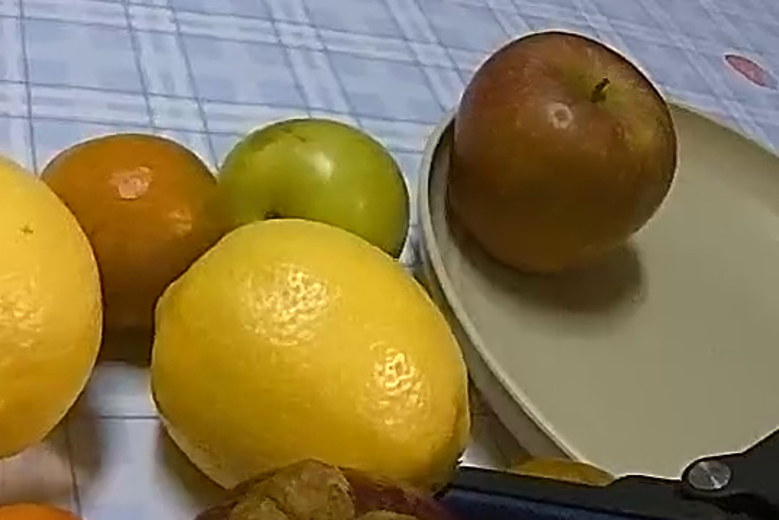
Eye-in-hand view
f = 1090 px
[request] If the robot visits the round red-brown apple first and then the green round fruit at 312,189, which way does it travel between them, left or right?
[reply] left
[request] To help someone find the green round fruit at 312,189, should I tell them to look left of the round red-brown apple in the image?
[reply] yes
